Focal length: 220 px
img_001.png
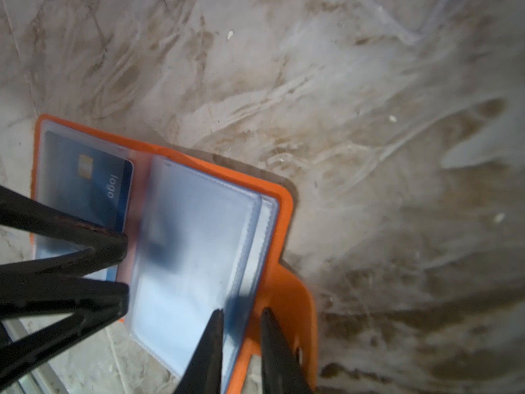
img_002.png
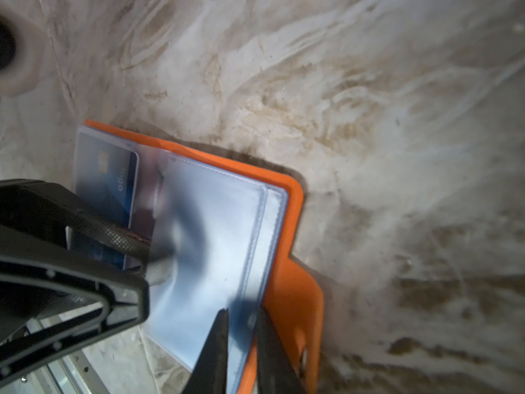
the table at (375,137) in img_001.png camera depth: 8.1 centimetres
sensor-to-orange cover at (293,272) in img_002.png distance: 8.9 centimetres
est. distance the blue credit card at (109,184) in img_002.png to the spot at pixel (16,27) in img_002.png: 6.8 centimetres
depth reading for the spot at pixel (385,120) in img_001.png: 8.0 centimetres
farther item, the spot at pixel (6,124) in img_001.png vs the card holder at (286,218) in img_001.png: the spot at pixel (6,124) in img_001.png
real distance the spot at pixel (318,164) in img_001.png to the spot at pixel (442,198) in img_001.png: 3.9 centimetres
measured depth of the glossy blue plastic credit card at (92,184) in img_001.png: 11.8 centimetres
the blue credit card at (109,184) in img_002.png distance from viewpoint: 11.7 centimetres
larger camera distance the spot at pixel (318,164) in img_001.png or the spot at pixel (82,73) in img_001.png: the spot at pixel (82,73) in img_001.png
